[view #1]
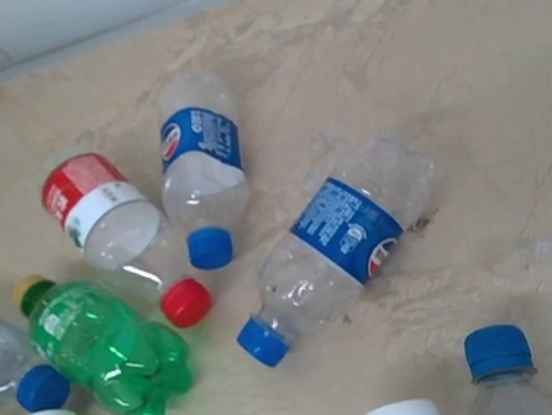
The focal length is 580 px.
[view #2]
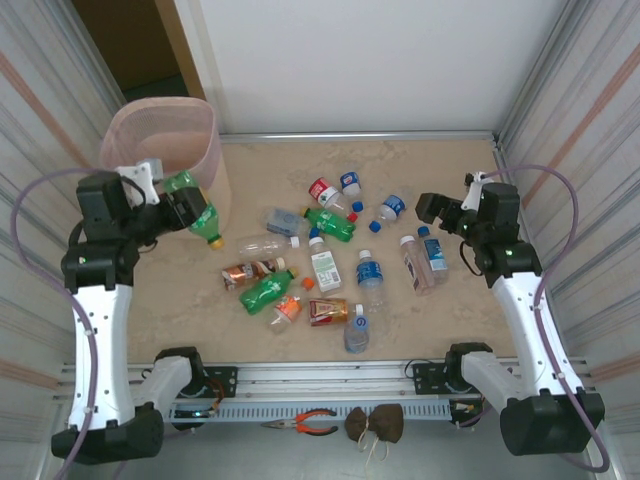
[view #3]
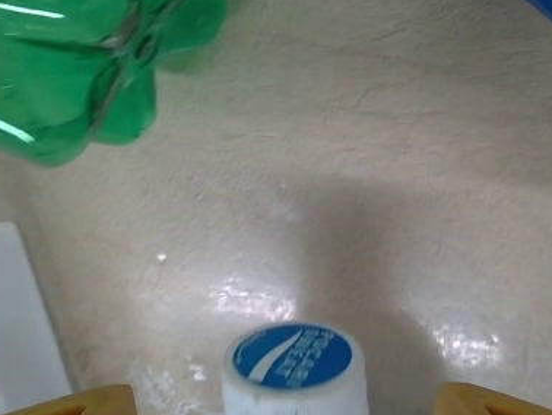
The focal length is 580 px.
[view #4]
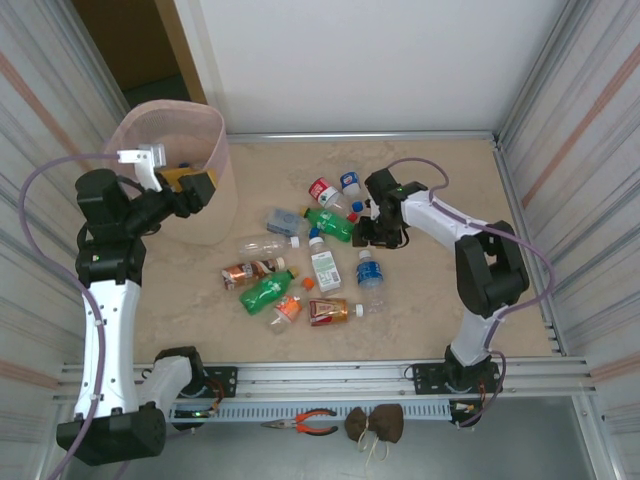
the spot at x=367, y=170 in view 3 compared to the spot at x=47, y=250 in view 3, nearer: The spot at x=367, y=170 in view 3
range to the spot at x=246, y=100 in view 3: 13.6 cm
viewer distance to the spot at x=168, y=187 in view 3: 15.0 cm
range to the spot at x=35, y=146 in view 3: 9.8 cm
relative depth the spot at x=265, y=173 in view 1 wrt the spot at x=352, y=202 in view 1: 11.2 cm
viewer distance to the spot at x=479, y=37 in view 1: 41.2 cm
